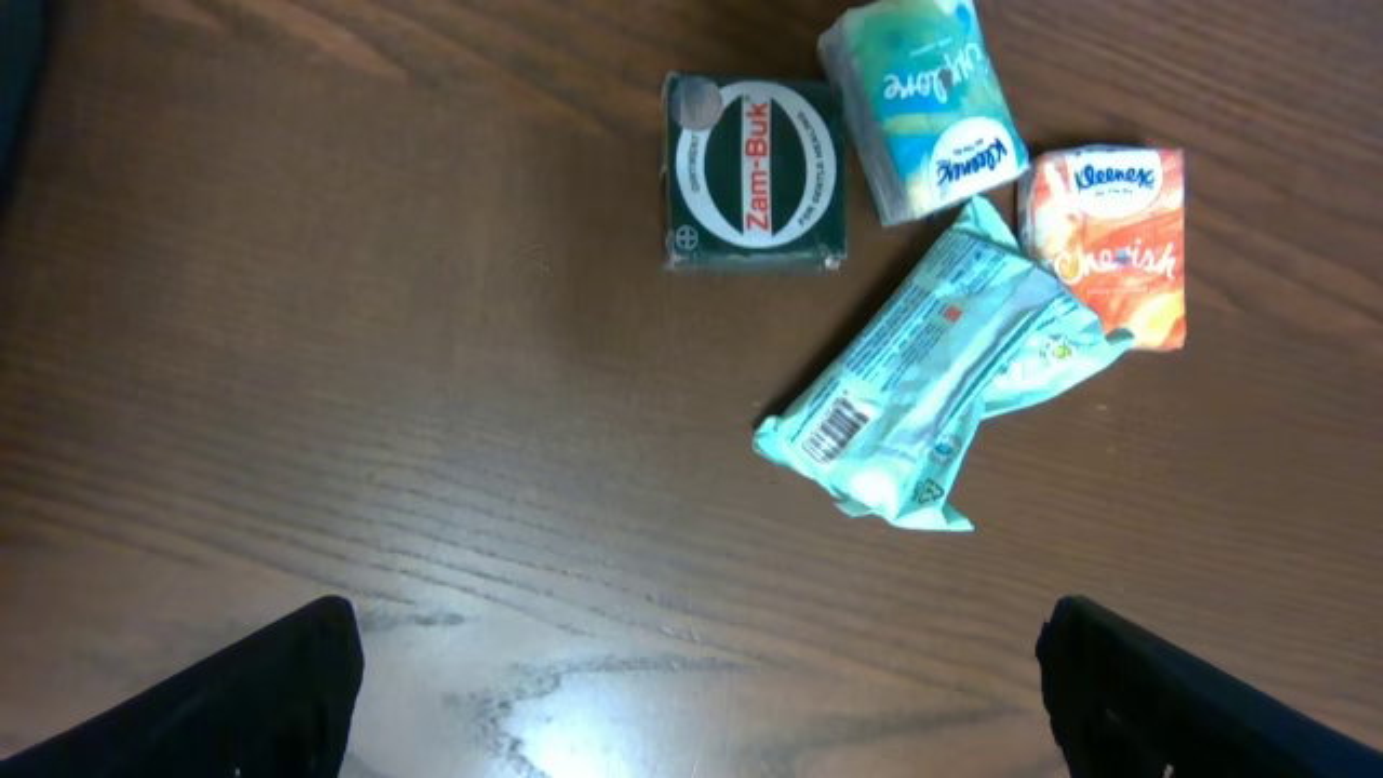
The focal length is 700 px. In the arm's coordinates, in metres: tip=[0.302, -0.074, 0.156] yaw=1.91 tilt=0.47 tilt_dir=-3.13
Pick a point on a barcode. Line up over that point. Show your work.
Barcode: pixel (848, 420)
Where the gripper would land: (620, 477)
Gap right in the image ≈ 0.077 m
Gap up in the image ≈ 0.023 m
Image right, in the arm's axes = (cos(yaw), sin(yaw)) = (cos(1.91), sin(1.91)) = (-0.333, 0.943)
Image up, in the arm's axes = (-sin(yaw), cos(yaw)) = (-0.943, -0.333)
Move = gap right · image right + gap up · image up = 0.077 · (-0.333, 0.943) + 0.023 · (-0.943, -0.333) = (-0.047, 0.065) m
New position = tip + move = (0.302, -0.074) + (-0.047, 0.065) = (0.255, -0.009) m
Distance to move = √((-0.047)² + 0.065²) = 0.080 m
Already lined up (within 0.02 m)? 0.080 ≥ 0.02, so no
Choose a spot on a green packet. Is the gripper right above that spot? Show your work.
Green packet: pixel (982, 342)
Where the gripper would land: (620, 477)
Gap right in the image ≈ 0.121 m
Gap up in the image ≈ 0.049 m
Image right, in the arm's axes = (cos(yaw), sin(yaw)) = (cos(1.91), sin(1.91)) = (-0.333, 0.943)
Image up, in the arm's axes = (-sin(yaw), cos(yaw)) = (-0.943, -0.333)
Move = gap right · image right + gap up · image up = 0.121 · (-0.333, 0.943) + 0.049 · (-0.943, -0.333) = (-0.086, 0.098) m
New position = tip + move = (0.302, -0.074) + (-0.086, 0.098) = (0.216, 0.024) m
Distance to move = √((-0.086)² + 0.098²) = 0.130 m
Lined up (within 0.02 m)? 0.130 ≥ 0.02, so no
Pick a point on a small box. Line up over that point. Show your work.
Small box: pixel (757, 128)
Where the gripper would land: (620, 477)
Gap right in the image ≈ 0.043 m
Gap up in the image ≈ 0.121 m
Image right, in the arm's axes = (cos(yaw), sin(yaw)) = (cos(1.91), sin(1.91)) = (-0.333, 0.943)
Image up, in the arm's axes = (-sin(yaw), cos(yaw)) = (-0.943, -0.333)
Move = gap right · image right + gap up · image up = 0.043 · (-0.333, 0.943) + 0.121 · (-0.943, -0.333) = (-0.128, 0.000) m
New position = tip + move = (0.302, -0.074) + (-0.128, 0.000) = (0.174, -0.074) m
Distance to move = √((-0.128)² + 0.000²) = 0.128 m
Already lined up (within 0.02 m)? 0.128 ≥ 0.02, so no
